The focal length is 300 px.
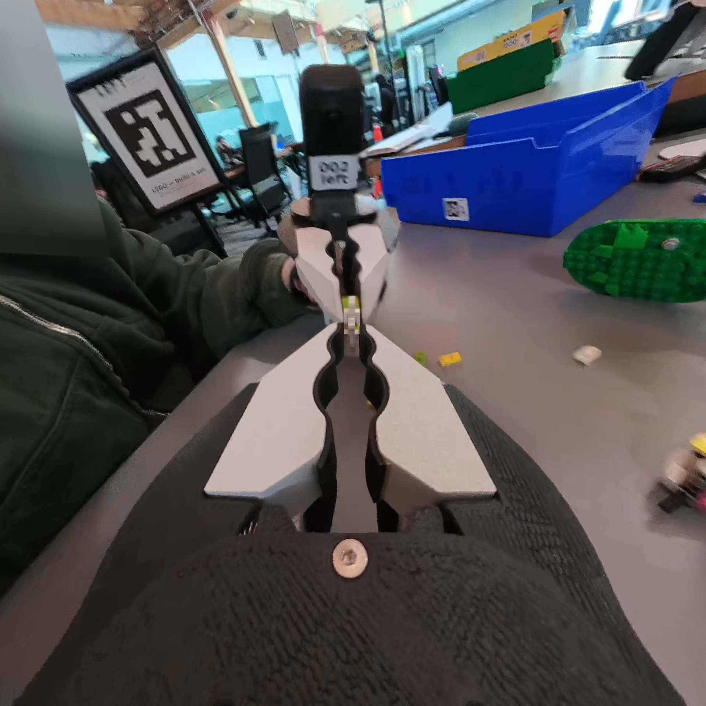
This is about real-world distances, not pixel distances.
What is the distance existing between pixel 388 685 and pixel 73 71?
26.451ft

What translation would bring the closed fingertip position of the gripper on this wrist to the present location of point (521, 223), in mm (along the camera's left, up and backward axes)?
(-201, 141, -200)

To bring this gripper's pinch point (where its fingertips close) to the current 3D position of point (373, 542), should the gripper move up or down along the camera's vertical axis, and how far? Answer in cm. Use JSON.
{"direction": "down", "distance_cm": 4.7}

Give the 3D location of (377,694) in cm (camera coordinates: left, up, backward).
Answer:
(-0.3, -4.3, -3.7)

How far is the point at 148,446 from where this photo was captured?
26.0 centimetres

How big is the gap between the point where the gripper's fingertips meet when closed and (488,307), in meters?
0.178

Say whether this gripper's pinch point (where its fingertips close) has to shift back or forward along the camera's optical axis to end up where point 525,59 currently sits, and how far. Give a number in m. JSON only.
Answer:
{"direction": "forward", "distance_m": 0.656}

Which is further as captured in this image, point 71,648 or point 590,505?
point 590,505

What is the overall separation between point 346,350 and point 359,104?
17.3cm

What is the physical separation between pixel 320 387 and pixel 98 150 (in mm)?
6434

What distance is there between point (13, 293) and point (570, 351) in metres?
0.403

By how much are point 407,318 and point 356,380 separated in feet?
0.295

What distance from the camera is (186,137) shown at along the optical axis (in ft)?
2.547

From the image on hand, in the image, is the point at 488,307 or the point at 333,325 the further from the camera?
the point at 488,307

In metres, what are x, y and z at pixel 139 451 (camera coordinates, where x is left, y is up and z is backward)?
(0.186, -0.086, -0.258)

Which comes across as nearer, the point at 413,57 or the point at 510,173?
the point at 510,173

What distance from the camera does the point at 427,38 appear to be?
4.877 m

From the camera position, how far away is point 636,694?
3.9cm

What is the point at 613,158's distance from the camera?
329 millimetres

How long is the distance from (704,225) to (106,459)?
0.445m

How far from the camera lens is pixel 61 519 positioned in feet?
0.698

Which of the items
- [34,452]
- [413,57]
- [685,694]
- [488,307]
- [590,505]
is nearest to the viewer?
[685,694]

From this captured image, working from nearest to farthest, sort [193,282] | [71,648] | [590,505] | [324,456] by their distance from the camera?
[71,648], [324,456], [590,505], [193,282]

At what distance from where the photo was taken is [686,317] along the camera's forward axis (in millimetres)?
205

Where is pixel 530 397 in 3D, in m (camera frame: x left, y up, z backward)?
(-0.115, -0.029, -0.192)

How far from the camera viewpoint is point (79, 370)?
0.768 feet

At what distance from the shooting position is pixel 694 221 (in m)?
0.178
